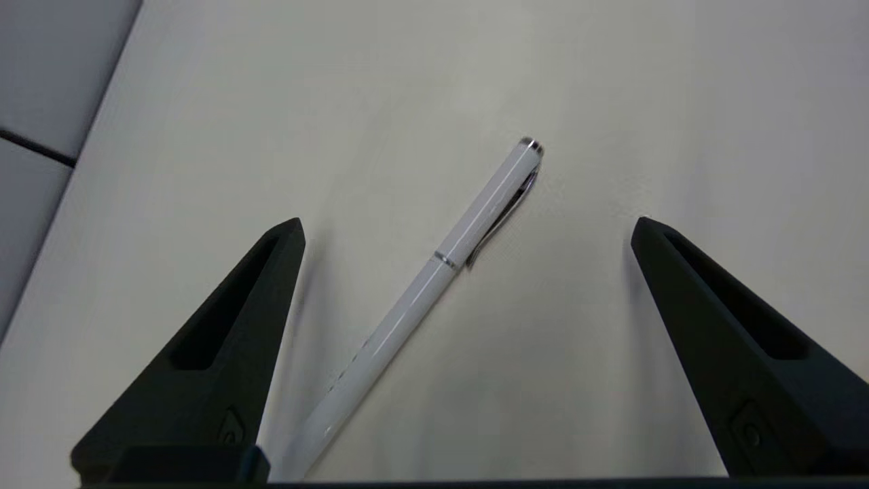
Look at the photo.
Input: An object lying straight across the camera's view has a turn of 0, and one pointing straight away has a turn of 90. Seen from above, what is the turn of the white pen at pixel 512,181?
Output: 52°
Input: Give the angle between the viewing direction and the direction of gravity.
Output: 13°
